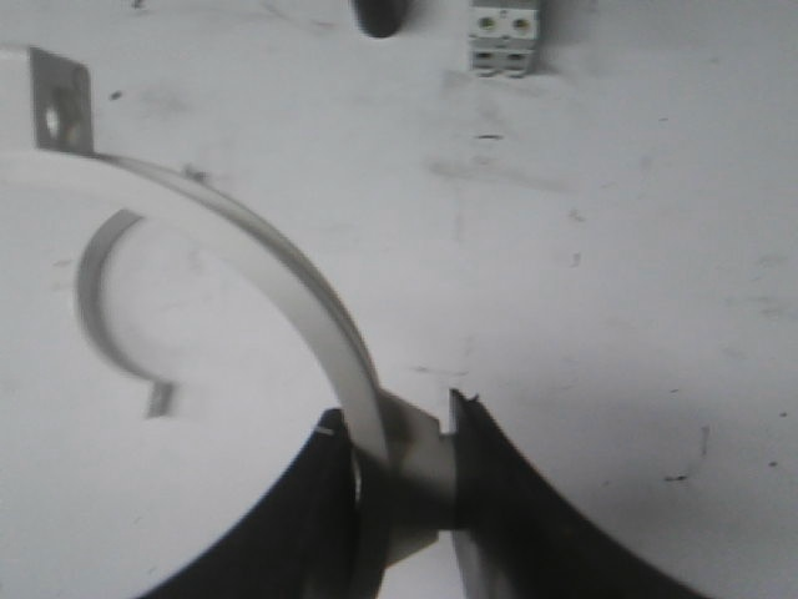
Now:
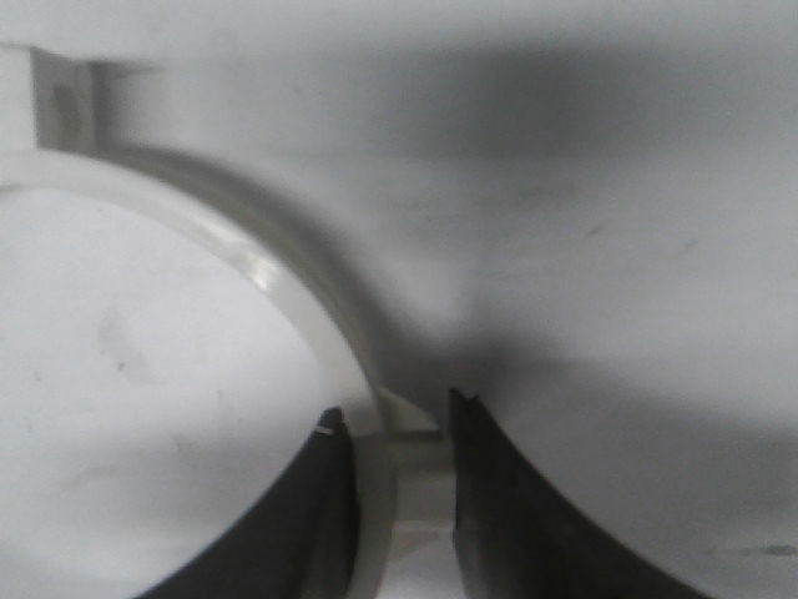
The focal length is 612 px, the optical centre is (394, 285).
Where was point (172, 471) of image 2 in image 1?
[200, 310]
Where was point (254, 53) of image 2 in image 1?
[260, 174]
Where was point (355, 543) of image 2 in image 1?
on the gripper
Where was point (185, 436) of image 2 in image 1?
[208, 297]
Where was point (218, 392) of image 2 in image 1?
[224, 283]
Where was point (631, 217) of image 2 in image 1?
[374, 239]
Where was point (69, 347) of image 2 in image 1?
[178, 260]
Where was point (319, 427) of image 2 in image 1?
on the gripper
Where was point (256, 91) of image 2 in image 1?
[258, 185]
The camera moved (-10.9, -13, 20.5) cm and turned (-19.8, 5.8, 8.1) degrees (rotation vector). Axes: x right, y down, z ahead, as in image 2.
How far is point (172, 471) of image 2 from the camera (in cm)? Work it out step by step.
Match in image 1: (200, 310)
Lens distortion: small
Without the rotation = (200, 310) rotated by (19.8, -5.8, -8.1) degrees = (110, 125)
Disparity in y = 125 - 471 = -346 px
Pixels from centre = 125 - 285 = -160 px
Depth = (focal length * move down - pixels from centre * move ahead) / disparity = (612 * (-13) - (-160) * 20.5) / (-346) = (-7956 - (-3280)) / (-346) = -4676 / (-346) = 13.5 cm
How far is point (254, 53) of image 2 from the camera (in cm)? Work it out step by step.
Match in image 1: (260, 174)
Lens distortion: small
Without the rotation = (260, 174) rotated by (19.8, -5.8, -8.1) degrees = (137, -47)
Disparity in x = 137 - 254 = -117 px
Pixels from centre = 137 - 394 = -257 px
Depth = (focal length * move right - pixels from centre * move ahead) / disparity = (612 * (-10.9) - (-257) * 20.5) / (-117) = (-6670.8 - (-5268.5)) / (-117) = -1402.3 / (-117) = 12.0 cm
